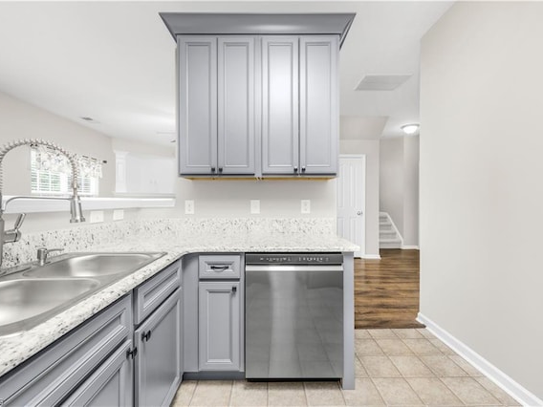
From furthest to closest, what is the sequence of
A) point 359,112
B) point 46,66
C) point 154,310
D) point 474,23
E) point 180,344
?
point 359,112 → point 46,66 → point 474,23 → point 180,344 → point 154,310

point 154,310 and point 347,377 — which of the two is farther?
point 347,377

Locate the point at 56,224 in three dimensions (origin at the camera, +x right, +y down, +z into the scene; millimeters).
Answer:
(-1263, 126, 1621)

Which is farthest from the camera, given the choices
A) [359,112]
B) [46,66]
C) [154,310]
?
[359,112]

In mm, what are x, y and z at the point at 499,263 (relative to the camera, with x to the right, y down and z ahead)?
(1488, 390, 1835)

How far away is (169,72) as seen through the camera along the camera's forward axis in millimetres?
3098

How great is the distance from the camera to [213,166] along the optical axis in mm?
2173

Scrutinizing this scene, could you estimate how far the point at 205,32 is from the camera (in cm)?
214

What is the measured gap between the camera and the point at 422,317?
2.76 m

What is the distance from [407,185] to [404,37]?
502 cm

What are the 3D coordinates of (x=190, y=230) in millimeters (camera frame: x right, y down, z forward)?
(-726, 244, 2484)

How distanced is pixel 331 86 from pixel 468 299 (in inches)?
76.1

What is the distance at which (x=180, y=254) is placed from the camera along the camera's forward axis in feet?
5.59

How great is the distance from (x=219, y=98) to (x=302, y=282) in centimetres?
150

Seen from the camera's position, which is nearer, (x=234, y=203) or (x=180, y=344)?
(x=180, y=344)

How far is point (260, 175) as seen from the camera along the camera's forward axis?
2.19m

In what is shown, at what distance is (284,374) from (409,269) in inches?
151

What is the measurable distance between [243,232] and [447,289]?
1.81 m

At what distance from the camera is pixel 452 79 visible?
2.31 meters

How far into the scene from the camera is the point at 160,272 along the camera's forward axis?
1.44 metres

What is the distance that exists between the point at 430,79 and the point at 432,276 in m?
1.84

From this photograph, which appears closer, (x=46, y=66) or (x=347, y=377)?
(x=347, y=377)

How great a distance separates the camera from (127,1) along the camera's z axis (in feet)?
6.83
